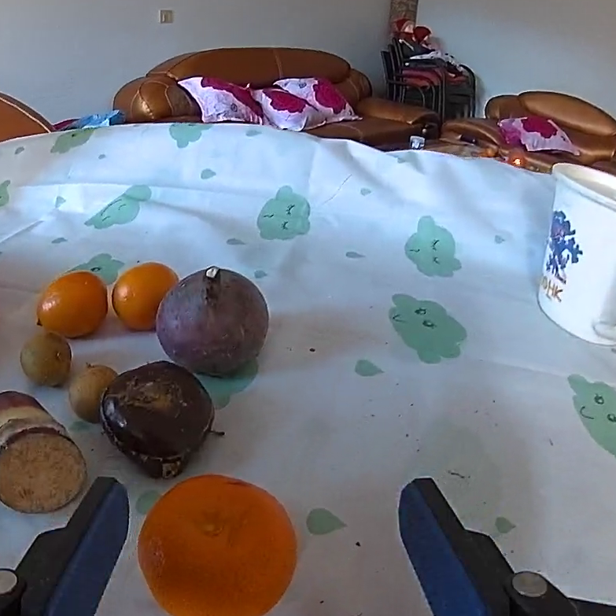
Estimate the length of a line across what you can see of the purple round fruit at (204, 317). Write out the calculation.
Actual size ≈ 4.9 cm
Edges: (163, 298), (263, 344)
Size in the image = √((263 - 163)² + (344 - 298)²) = 110 px
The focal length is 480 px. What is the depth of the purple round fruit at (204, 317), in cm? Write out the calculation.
Distance = focal length × actual size / size in the image = 480 × 4.9 / 110 = 21.4 cm
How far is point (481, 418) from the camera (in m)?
0.206
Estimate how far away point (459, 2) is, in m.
3.140
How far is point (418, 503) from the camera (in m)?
0.101
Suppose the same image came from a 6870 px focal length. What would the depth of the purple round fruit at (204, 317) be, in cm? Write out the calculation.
Distance = focal length × actual size / size in the image = 6870 × 4.9 / 110 = 306.0 cm
